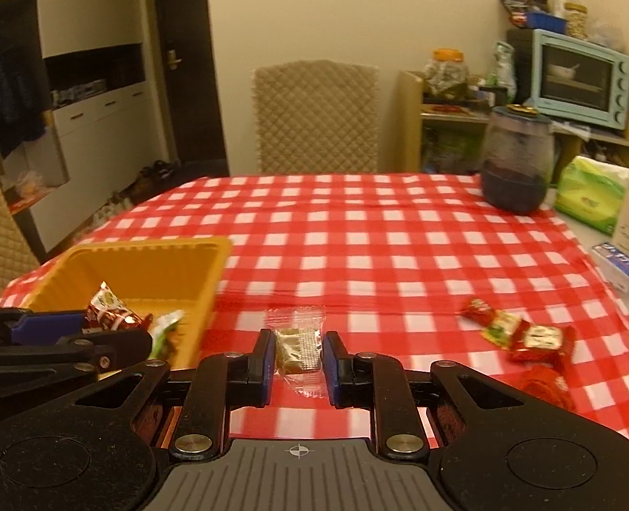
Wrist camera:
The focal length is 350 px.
Please compare the spot at (160,86) and the spot at (287,368) and say which is nearer to the camera.
Answer:
In this photo, of the spot at (160,86) and the spot at (287,368), the one closer to the camera is the spot at (287,368).
Camera-to-spot at (424,43) range?
Answer:
The camera sees the spot at (424,43) at a depth of 118.6 cm.
Measure the spot at (306,224) to the spot at (228,235), straight line.
Answer:
In the real scene, the spot at (306,224) and the spot at (228,235) are separated by 11.5 cm, point to point.
Of the spot at (492,27) and the spot at (228,235), which sits deeper in the scene?
Answer:
Of the spot at (492,27) and the spot at (228,235), the more distant from the viewpoint is the spot at (492,27).
Which has the larger distance to the camera, the spot at (377,321) or the spot at (306,224)?
Answer:
In terms of distance to the camera, between the spot at (377,321) and the spot at (306,224) the larger belongs to the spot at (306,224).
Distance between the spot at (492,27) and the spot at (160,86) please
Answer:
The vector from the spot at (492,27) to the spot at (160,86) has a length of 281.6 cm.
how far is the spot at (377,321) from the spot at (287,368) in real life
Answer:
The actual distance between the spot at (287,368) and the spot at (377,321) is close to 23.7 cm.
